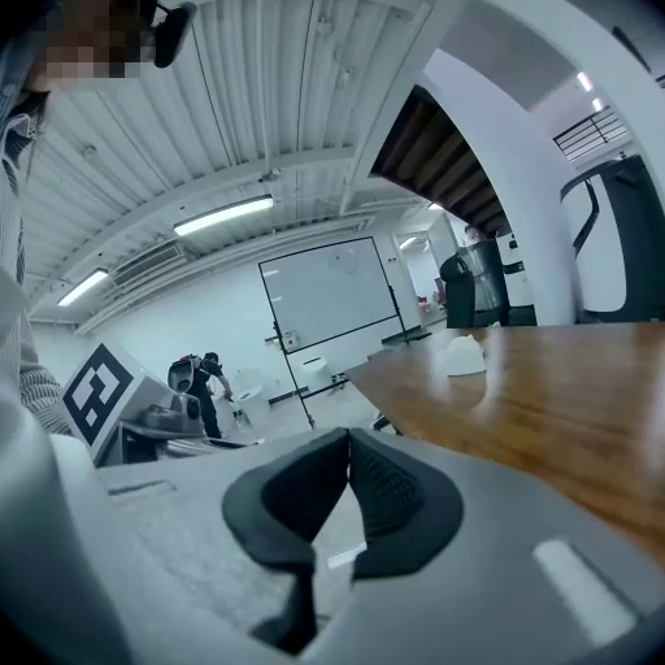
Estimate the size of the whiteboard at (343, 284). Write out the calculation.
True span ~ 117.0 cm
Edge pixels: (273, 308), (384, 271)
Span in the image = sqrt((384 - 273)**2 + (308 - 271)**2) = 117 px
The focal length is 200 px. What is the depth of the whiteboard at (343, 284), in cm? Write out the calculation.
Distance = focal length * true span / span in the image = 200 * 117.0 / 117 = 200.0 cm
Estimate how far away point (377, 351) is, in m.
3.54
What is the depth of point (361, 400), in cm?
228.8
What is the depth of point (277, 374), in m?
3.12
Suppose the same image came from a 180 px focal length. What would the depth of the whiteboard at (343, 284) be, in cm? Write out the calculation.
Distance = focal length * true span / span in the image = 180 * 117.0 / 117 = 180.0 cm
